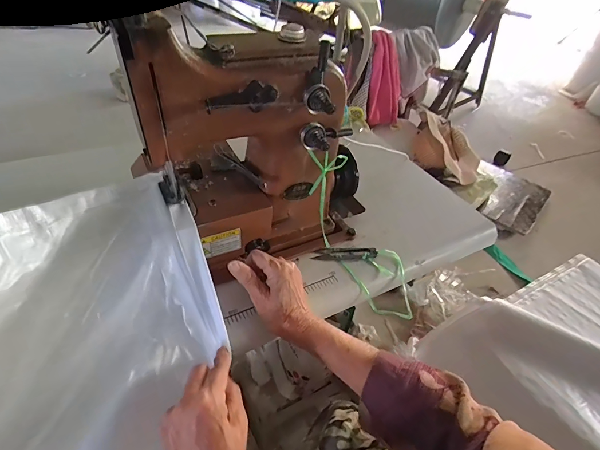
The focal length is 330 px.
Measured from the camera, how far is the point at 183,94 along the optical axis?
33.3 centimetres

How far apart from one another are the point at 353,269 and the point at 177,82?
1.125ft

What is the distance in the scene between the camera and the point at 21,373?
323 mm

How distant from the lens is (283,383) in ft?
3.366

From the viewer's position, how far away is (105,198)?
43.8 cm

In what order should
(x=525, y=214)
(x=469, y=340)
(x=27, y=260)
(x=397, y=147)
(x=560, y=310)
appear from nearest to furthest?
(x=27, y=260) < (x=469, y=340) < (x=560, y=310) < (x=397, y=147) < (x=525, y=214)

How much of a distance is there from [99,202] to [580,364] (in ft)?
2.848

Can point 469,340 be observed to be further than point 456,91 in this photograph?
No

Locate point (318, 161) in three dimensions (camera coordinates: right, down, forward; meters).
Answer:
(0.025, -0.087, 0.455)

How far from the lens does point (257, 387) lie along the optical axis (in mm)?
1018

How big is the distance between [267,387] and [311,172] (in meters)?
0.798

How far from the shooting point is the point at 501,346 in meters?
0.653

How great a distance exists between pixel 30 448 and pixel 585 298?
1.072 metres

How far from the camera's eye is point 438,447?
0.339 m

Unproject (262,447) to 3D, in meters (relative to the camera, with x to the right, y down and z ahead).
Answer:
(-0.102, 0.603, 0.907)

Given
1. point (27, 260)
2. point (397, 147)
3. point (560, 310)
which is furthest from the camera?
point (397, 147)

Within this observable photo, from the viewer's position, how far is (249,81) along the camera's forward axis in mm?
351

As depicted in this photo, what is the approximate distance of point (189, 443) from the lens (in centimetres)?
28.1

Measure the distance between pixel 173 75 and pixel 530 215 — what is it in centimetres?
192.7

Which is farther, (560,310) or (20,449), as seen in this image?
(560,310)

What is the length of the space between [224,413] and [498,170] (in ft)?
7.650

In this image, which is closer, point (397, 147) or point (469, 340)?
point (469, 340)

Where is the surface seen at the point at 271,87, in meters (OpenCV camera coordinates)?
(-0.031, -0.148, 0.362)
